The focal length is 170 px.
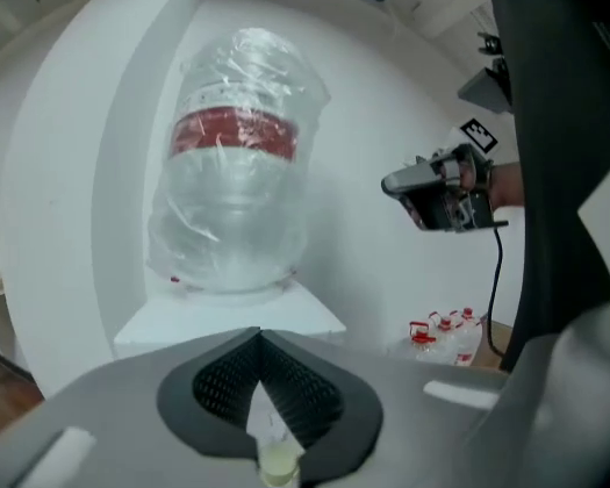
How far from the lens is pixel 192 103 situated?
16.2cm

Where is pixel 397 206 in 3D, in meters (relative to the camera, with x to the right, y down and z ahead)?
(0.466, -0.187, 0.825)

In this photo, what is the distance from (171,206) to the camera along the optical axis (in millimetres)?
175

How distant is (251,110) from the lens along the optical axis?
172 mm

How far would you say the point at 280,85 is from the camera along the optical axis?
8.09 inches

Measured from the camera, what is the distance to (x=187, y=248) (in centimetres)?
18.4

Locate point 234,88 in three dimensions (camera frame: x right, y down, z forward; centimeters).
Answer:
(-8.8, -20.6, 17.3)

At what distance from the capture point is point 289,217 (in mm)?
265

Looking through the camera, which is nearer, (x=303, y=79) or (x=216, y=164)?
(x=216, y=164)

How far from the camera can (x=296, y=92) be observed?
0.230 meters

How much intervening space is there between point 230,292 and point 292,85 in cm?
32.3

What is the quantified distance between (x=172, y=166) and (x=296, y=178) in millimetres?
172

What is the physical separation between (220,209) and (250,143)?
0.086 m

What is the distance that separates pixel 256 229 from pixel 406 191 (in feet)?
0.734

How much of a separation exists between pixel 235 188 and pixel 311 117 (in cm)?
22.0

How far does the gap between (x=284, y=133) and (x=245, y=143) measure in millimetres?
74

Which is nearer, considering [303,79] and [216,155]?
[216,155]

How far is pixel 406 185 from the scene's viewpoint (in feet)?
0.745

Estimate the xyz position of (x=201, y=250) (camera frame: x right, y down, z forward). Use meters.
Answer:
(-0.123, 0.008, 0.187)

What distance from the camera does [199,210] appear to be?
17.9 centimetres
